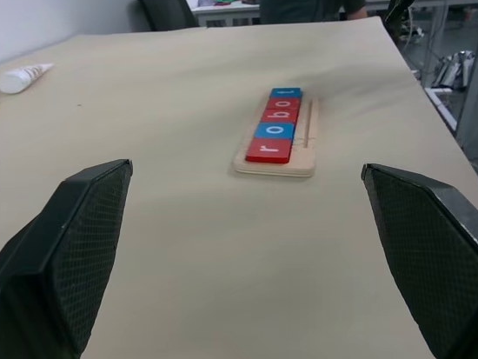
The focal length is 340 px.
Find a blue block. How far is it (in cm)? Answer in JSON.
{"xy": [267, 130], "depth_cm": 25.9}
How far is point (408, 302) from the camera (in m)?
0.078
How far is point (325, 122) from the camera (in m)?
0.287
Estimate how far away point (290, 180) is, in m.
0.219
